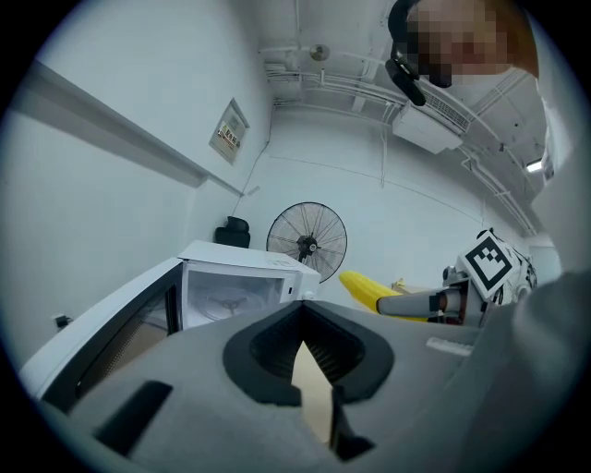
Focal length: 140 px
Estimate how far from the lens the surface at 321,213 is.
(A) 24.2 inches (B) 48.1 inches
B
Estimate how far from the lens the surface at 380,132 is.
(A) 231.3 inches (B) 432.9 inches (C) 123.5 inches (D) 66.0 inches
D
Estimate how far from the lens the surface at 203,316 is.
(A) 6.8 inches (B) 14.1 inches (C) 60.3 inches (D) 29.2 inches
B
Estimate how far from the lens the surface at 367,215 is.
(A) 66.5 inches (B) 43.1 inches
A
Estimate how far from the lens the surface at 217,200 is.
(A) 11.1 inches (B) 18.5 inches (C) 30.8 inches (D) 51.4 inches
D
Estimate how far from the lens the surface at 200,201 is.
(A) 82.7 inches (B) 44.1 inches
B
